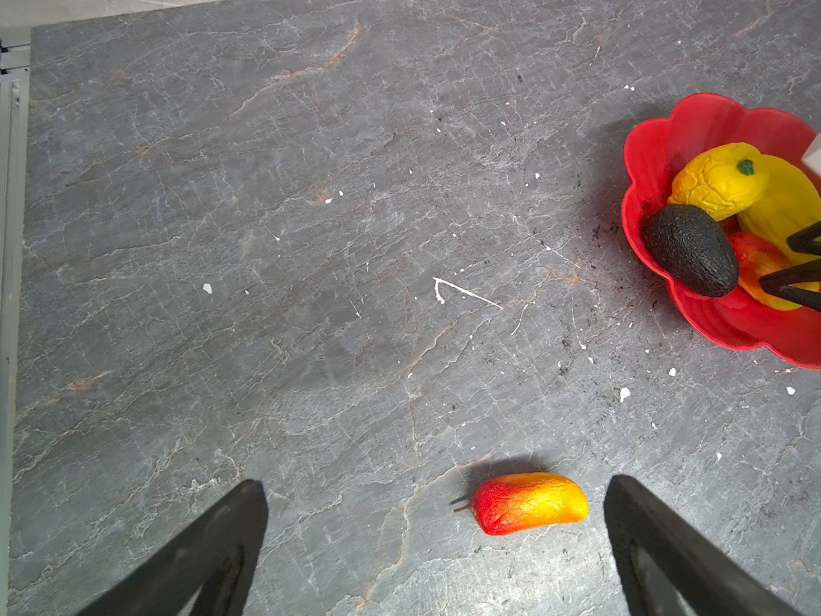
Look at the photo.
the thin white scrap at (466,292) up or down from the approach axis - Down
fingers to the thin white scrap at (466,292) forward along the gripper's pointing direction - 9.3 in
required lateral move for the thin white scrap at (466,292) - Right
